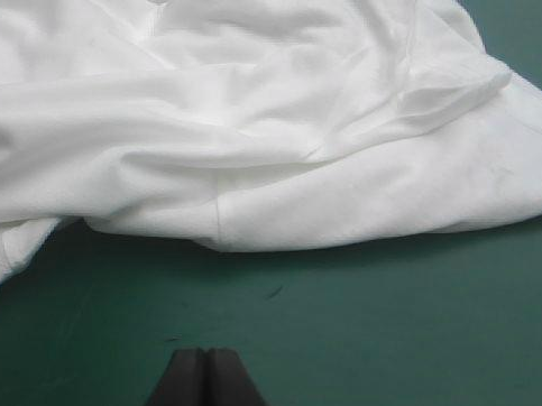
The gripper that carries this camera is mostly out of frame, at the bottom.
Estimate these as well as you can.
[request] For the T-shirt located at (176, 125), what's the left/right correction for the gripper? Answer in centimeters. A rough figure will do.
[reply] left by 1 centimeter
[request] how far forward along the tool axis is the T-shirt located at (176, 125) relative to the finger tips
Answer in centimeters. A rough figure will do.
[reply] 12 centimeters
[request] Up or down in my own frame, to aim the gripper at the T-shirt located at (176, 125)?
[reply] up
